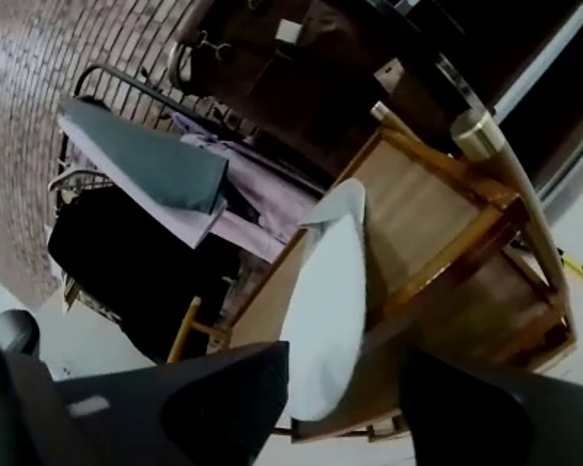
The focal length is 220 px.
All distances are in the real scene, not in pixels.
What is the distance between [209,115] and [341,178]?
678 mm

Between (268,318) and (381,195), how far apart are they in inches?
11.38

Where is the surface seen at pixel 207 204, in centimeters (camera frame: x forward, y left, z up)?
(43.2, 16.4, 5.4)

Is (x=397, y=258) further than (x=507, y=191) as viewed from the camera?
Yes

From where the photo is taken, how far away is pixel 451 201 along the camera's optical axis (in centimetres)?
12.3

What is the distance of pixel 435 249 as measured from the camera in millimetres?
119

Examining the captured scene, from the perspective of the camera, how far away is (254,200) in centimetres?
55.3

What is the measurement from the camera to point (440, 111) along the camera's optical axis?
12.82 inches

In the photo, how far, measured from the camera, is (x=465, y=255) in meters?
0.087

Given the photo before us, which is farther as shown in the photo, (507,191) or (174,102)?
(174,102)

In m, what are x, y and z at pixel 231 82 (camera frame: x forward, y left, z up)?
(0.380, 0.126, 0.282)

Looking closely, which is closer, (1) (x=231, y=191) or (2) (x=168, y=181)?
(2) (x=168, y=181)

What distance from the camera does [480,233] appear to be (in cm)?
8.1

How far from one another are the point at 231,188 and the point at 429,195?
1.591ft

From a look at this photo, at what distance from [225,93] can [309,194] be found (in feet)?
0.942

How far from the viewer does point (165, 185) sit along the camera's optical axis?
412 mm

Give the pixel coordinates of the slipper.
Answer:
(327, 297)

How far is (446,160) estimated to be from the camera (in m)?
0.128
